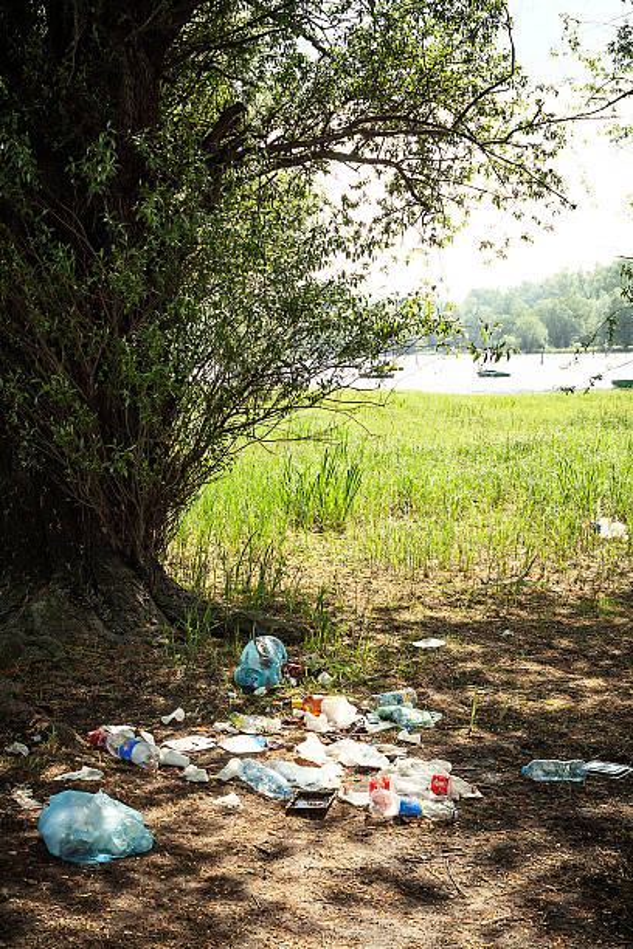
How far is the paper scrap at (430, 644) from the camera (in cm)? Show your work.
Edges: (412, 645), (445, 642)
Real span ~ 22.5 cm
Apparent span = sqrt((445 - 412)**2 + (645 - 642)**2) = 33 px
Focal length ~ 890 px
Distance from the camera = focal length * real span / apparent span = 890 * 22.5 / 33 = 606.8 cm
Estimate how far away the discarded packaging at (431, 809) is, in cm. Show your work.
Edges: (398, 807), (456, 812)
Real span ~ 23.9 cm
Apparent span = sqrt((456 - 398)**2 + (812 - 807)**2) = 58 px
Distance from the camera = focal length * real span / apparent span = 890 * 23.9 / 58 = 366.7 cm
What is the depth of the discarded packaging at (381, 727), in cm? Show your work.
Edges: (364, 726), (395, 726)
Real span ~ 15.8 cm
Apparent span = 395 - 364 = 31 px
Distance from the camera = focal length * real span / apparent span = 890 * 15.8 / 31 = 453.6 cm
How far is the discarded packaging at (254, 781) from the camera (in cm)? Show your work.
Edges: (223, 768), (290, 794)
Real span ~ 31.6 cm
Apparent span = sqrt((290 - 223)**2 + (794 - 768)**2) = 72 px
Distance from the camera = focal length * real span / apparent span = 890 * 31.6 / 72 = 390.6 cm
